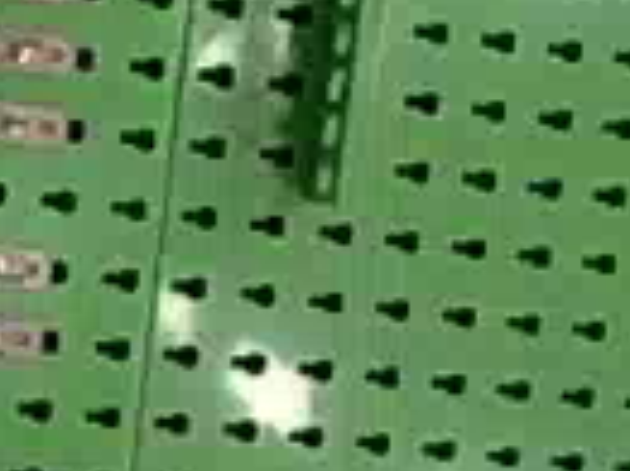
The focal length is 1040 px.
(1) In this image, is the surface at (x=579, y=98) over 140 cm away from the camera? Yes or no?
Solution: no
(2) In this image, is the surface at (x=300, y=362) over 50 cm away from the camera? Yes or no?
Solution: yes
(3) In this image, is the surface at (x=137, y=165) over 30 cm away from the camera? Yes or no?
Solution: yes
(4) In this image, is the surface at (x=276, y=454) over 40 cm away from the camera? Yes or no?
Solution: yes
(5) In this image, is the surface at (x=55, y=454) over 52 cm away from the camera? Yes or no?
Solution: yes
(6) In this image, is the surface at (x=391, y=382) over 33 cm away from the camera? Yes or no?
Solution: yes
